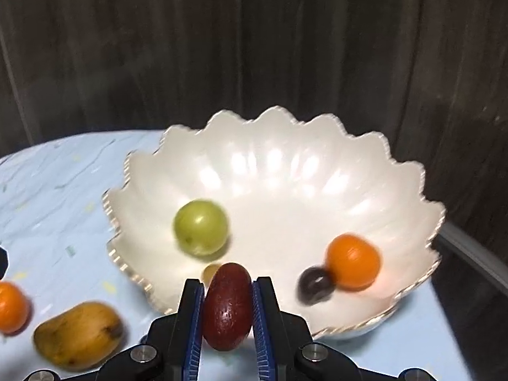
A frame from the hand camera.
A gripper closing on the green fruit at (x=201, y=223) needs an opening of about 1.8in.
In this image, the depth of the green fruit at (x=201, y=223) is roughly 10.8in.
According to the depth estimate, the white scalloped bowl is 14.6in from the camera.
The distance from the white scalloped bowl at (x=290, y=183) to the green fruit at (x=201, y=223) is 5.4in.
